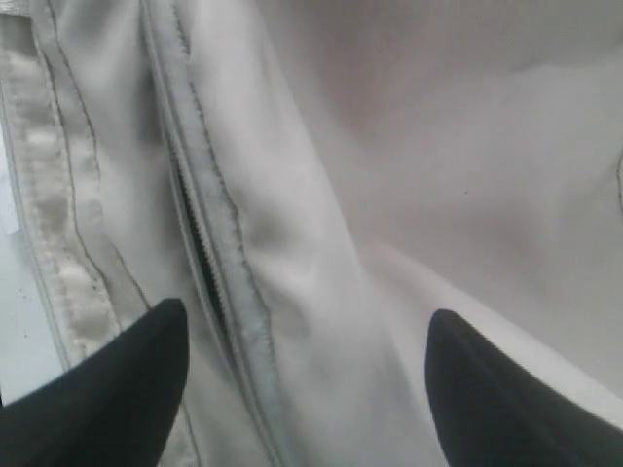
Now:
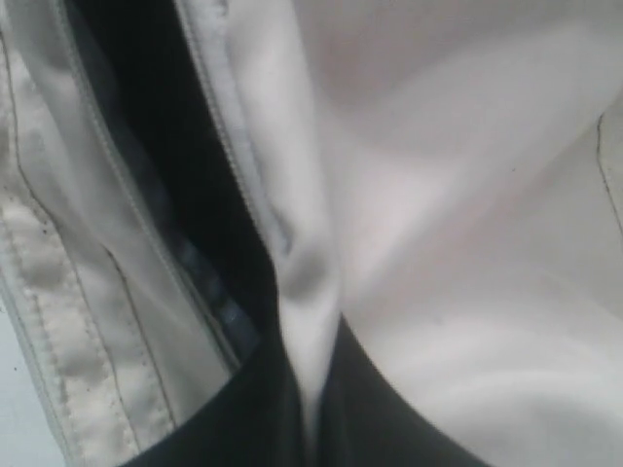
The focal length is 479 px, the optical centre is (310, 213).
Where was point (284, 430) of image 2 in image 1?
on the gripper
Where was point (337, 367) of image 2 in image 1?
on the gripper
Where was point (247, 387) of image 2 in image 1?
on the gripper
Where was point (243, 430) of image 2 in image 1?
on the gripper
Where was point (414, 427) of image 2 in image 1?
on the gripper
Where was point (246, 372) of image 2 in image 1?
on the gripper
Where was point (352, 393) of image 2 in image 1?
on the gripper
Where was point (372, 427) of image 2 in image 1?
on the gripper
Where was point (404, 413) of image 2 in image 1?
on the gripper
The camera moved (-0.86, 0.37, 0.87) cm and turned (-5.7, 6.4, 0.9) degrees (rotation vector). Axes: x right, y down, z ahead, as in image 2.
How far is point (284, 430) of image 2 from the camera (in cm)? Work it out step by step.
Match in image 1: it moves with the camera, so can't triangulate
Depth ≈ 6.8 cm
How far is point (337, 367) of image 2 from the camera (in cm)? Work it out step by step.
Match in image 1: it moves with the camera, so can't triangulate
Depth ≈ 8.7 cm
